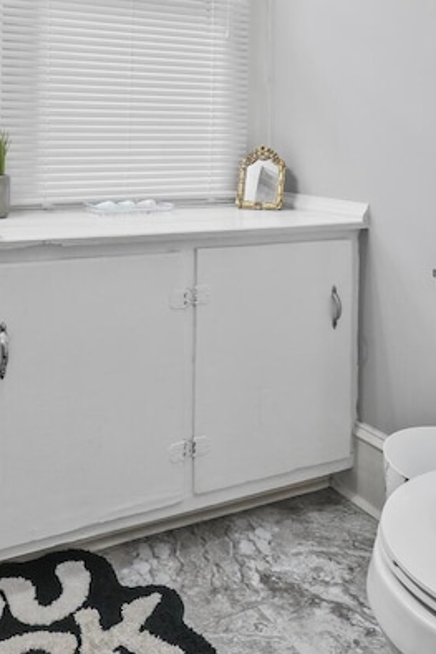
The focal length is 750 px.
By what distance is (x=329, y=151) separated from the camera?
2191 mm

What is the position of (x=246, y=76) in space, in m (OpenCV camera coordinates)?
(0.10, -0.83, 2.39)

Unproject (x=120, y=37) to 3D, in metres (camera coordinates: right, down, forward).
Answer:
(-0.30, -0.88, 2.13)

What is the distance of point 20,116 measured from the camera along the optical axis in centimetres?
203

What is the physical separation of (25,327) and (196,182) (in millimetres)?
917

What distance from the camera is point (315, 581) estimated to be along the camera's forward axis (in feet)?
6.11

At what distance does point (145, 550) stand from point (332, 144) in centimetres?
119

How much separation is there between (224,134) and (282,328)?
75 centimetres

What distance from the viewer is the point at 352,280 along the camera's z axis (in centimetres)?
211

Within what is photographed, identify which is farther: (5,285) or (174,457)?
(174,457)

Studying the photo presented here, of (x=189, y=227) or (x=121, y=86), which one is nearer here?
(x=189, y=227)

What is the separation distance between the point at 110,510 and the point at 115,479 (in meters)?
0.07

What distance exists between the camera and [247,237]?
6.17ft

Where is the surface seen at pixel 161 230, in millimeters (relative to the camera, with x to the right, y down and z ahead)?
(-135, -233, 1768)

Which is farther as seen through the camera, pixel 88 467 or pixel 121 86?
pixel 121 86

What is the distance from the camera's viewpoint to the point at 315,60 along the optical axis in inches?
86.0

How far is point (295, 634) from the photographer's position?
5.52ft

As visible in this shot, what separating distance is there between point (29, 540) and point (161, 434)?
1.20ft

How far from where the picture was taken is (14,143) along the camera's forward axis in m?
2.04

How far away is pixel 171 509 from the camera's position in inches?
76.8

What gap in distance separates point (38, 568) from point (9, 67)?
1.27m
